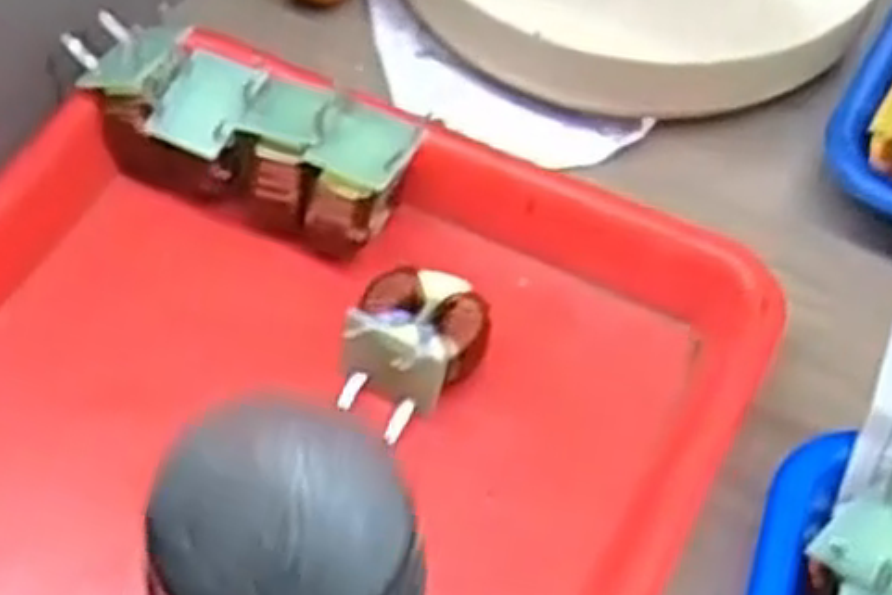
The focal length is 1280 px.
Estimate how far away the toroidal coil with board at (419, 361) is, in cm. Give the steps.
Edge pixels: (447, 272), (347, 410)
Actual span ≈ 5.5 cm
Span in the image = sqrt((447 - 347)^2 + (410 - 272)^2) = 170 px
Depth = focal length * actual span / span in the image = 1280 * 5.5 / 170 = 41.4 cm
